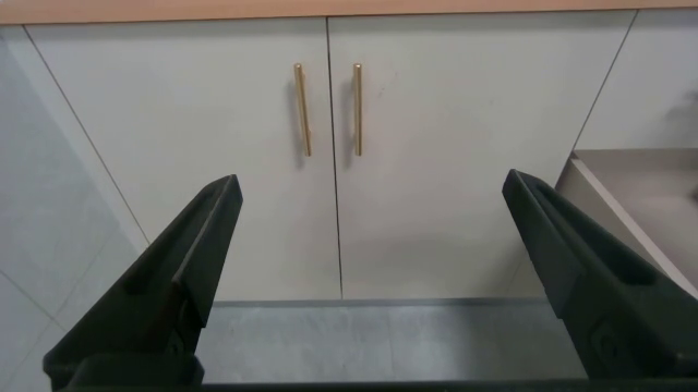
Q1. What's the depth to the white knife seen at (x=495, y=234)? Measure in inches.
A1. I don't see a white knife.

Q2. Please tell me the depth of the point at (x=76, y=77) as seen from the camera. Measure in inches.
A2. It's 19.1 inches away.

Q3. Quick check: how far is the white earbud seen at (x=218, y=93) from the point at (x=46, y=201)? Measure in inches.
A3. I can't tell, because I don't see any white earbud.

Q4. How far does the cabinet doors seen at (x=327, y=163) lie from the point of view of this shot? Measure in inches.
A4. Estimated at 23.2 inches.

